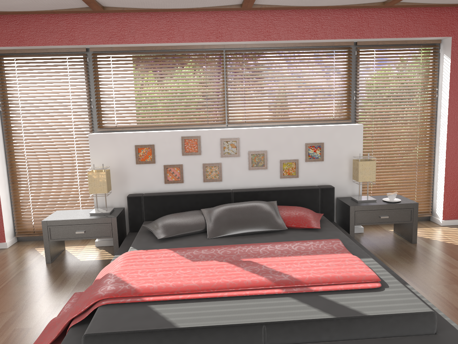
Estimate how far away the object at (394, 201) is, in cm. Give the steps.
Edges: (382, 199), (401, 199)
True size: about 19.3 cm
Size in pixels = 401 - 382 = 19 px
Focal length: about 400 px
Distance = focal length * true size / size in pixels = 400 * 19.3 / 19 = 406.3 cm
